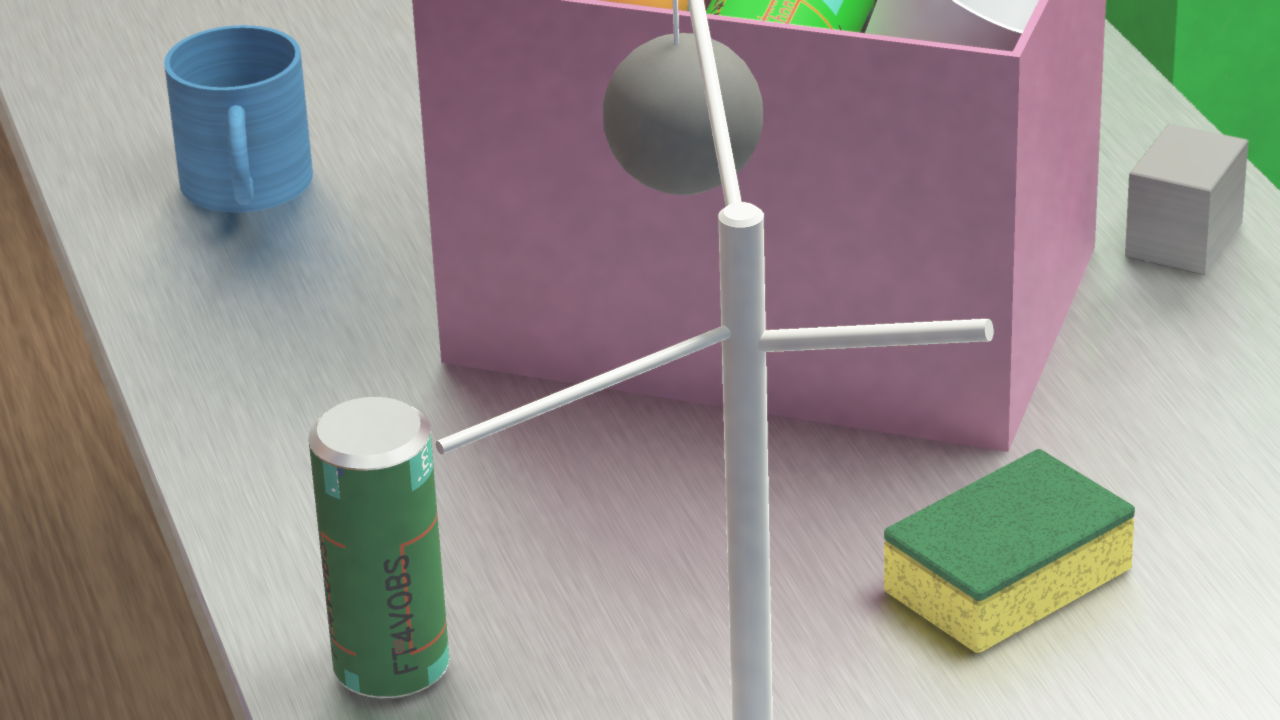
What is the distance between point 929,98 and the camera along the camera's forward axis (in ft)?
5.226

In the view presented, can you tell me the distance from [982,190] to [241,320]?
427 mm

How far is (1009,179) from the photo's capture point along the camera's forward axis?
1603 mm

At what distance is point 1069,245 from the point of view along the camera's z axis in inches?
69.55

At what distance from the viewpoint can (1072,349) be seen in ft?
5.778

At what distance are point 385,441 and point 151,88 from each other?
2.018 ft

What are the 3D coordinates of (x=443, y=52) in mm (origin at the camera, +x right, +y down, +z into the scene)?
(-96, -150, 1667)

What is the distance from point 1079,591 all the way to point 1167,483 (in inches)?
4.15

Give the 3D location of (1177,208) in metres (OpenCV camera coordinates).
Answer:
(0.283, -0.080, 1.802)

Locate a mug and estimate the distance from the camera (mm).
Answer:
(239, 118), 1856 mm

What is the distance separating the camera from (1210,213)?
1.797 m

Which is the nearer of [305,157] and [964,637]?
[964,637]

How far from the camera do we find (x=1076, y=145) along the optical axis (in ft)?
5.717

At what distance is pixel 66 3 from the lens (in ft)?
6.980

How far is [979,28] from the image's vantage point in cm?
164.2

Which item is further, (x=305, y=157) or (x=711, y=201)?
(x=305, y=157)

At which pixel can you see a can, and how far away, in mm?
[380, 546], 1490 mm

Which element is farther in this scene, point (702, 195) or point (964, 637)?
point (702, 195)

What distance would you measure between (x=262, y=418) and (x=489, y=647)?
228 millimetres
